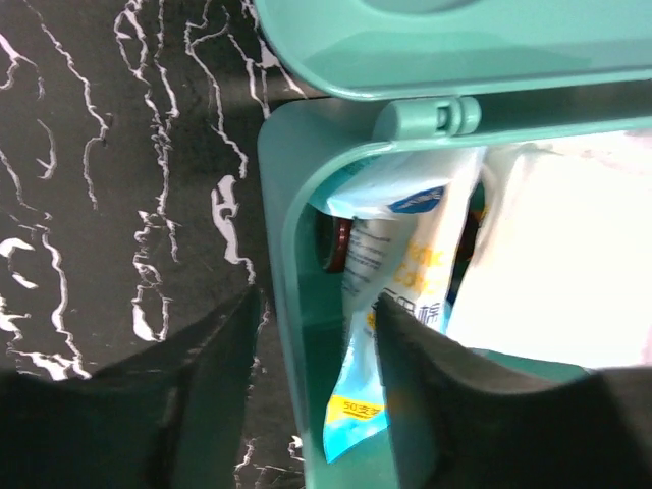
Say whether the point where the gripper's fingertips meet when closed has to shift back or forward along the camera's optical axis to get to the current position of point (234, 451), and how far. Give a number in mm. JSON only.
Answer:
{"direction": "back", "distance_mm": 36}

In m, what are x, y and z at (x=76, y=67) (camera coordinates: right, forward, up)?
(-0.106, 0.174, 0.079)

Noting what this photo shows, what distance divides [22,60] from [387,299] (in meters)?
0.181

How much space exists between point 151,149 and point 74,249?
6.9 cm

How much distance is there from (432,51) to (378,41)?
0.047ft

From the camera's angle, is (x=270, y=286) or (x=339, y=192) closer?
(x=339, y=192)

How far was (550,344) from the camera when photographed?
6.81 inches

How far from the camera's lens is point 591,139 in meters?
0.171

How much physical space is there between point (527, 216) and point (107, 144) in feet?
0.626

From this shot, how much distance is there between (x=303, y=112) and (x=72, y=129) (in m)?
0.113

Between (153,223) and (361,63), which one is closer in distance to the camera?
(361,63)

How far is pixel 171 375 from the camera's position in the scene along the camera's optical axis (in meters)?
0.072

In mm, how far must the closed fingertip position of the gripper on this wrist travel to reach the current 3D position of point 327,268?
57

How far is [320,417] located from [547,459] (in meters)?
0.153

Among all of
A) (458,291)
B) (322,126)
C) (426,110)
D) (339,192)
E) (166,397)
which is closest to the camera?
(166,397)

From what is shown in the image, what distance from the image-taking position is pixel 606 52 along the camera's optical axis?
107 millimetres

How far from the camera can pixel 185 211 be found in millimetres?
213

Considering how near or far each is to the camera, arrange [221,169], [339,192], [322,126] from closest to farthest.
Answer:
[322,126] < [339,192] < [221,169]

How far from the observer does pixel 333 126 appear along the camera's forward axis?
0.369 ft

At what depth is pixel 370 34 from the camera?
93mm

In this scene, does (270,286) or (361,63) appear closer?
(361,63)

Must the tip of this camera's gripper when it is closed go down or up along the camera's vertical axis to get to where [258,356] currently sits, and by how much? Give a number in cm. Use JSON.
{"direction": "down", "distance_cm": 5.3}

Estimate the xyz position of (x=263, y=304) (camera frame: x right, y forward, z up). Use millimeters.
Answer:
(-34, 249, -35)

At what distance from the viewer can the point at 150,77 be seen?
18.2 centimetres

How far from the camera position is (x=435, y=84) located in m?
0.092

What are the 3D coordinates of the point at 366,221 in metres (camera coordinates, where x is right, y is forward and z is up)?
(0.021, 0.174, 0.011)

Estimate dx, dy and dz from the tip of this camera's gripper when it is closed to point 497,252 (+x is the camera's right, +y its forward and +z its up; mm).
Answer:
(76, 16, 17)
